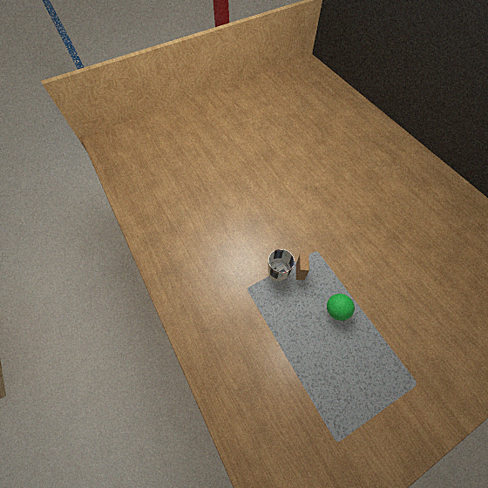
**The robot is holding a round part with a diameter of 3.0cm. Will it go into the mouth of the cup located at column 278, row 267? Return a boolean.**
True

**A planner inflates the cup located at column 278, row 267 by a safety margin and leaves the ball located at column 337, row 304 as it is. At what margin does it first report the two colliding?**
11.7cm.

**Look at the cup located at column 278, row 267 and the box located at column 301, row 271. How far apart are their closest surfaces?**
1.6cm.

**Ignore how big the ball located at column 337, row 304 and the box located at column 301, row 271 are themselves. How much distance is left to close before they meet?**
8.0cm.

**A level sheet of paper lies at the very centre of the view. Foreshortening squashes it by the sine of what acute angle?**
62°.

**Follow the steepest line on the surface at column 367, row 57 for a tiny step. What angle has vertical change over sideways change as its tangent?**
90°.

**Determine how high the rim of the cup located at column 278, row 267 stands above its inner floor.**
7.6cm.

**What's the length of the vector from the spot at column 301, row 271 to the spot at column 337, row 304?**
11.7cm.

